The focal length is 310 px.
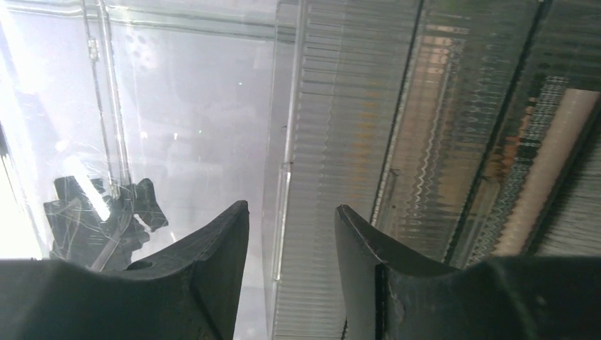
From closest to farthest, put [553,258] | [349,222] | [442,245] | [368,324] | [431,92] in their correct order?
[553,258] < [368,324] < [349,222] < [431,92] < [442,245]

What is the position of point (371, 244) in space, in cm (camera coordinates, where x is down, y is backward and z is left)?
(2.1, -9.1, -2.2)

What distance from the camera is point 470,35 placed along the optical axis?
0.14 m

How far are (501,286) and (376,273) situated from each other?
0.04 meters

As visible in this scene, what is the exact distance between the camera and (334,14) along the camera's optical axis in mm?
131

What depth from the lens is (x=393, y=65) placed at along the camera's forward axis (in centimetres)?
14.1

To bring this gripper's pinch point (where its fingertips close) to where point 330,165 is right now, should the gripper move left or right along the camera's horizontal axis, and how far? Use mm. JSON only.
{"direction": "right", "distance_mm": 20}

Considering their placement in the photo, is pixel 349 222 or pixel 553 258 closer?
pixel 553 258

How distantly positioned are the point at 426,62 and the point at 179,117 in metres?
0.50

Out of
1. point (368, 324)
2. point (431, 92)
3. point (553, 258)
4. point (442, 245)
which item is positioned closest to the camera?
point (553, 258)

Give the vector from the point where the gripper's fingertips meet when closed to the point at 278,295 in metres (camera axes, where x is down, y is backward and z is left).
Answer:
(0.051, -0.025, 0.007)

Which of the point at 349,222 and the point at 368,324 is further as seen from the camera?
the point at 349,222

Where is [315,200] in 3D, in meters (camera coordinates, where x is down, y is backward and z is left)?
(0.014, -0.160, -0.009)

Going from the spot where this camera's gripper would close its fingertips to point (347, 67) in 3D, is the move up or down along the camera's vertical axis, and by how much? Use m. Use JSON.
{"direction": "up", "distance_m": 0.066}

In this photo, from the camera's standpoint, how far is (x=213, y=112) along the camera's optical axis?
21.90 inches

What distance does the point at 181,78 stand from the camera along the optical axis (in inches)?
21.62

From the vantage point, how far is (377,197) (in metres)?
0.16

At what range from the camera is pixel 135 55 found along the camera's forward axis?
53.5cm

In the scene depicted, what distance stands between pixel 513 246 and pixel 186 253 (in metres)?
0.19

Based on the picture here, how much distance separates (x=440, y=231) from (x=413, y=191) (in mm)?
33

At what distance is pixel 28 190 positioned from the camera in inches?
16.50

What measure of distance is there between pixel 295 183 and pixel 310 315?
84 mm

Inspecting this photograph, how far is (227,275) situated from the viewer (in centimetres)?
9.9

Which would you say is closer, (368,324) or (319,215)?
(368,324)

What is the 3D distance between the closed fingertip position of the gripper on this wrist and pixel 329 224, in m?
0.03

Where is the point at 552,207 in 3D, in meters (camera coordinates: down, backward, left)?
(0.019, -0.173, -0.146)

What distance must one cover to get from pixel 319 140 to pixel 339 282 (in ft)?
0.28
